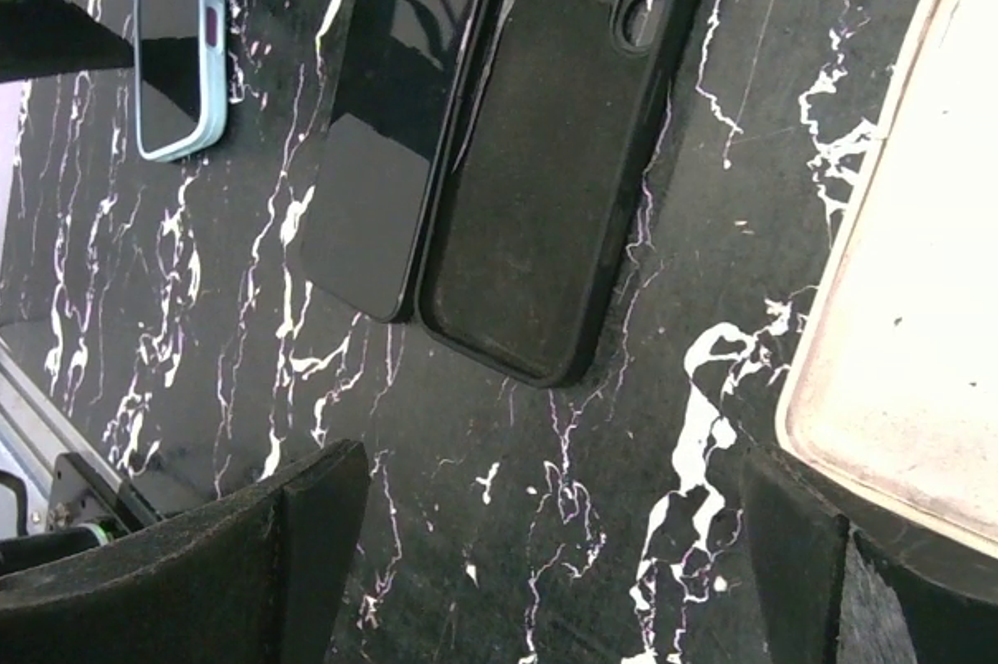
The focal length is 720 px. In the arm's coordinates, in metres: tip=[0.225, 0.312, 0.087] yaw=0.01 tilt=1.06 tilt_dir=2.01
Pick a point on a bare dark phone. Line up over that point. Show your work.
Bare dark phone: at (351, 251)
Spot straight below the gripper: (705, 441)
Error right in the image ≈ -0.149 m
Error up in the image ≈ 0.072 m
Image right, in the arm's axes = (cos(yaw), sin(yaw)) = (cos(0.01), sin(0.01)) = (1.000, 0.010)
Image up, in the arm's axes = (-sin(yaw), cos(yaw)) = (-0.010, 1.000)
Move = error right × image right + error up × image up = -0.149 × (1.000, 0.010) + 0.072 × (-0.010, 1.000) = (-0.150, 0.071) m
Target = tip + move = (0.225, 0.312) + (-0.150, 0.071) = (0.075, 0.383) m
Length of the move = √((-0.150)² + 0.071²) = 0.166 m
Already lined up (within 0.02 m)? 0.166 ≥ 0.02, so no
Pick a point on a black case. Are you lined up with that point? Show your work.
Black case: at (559, 106)
Spot straight below the gripper: (705, 441)
Error right in the image ≈ -0.046 m
Error up in the image ≈ 0.107 m
Image right, in the arm's axes = (cos(yaw), sin(yaw)) = (cos(0.01), sin(0.01)) = (1.000, 0.010)
Image up, in the arm's axes = (-sin(yaw), cos(yaw)) = (-0.010, 1.000)
Move = error right × image right + error up × image up = -0.046 × (1.000, 0.010) + 0.107 × (-0.010, 1.000) = (-0.047, 0.107) m
Target = tip + move = (0.225, 0.312) + (-0.047, 0.107) = (0.178, 0.419) m
Length of the move = √((-0.047)² + 0.107²) = 0.117 m
Lined up (within 0.02 m)? 0.117 ≥ 0.02, so no
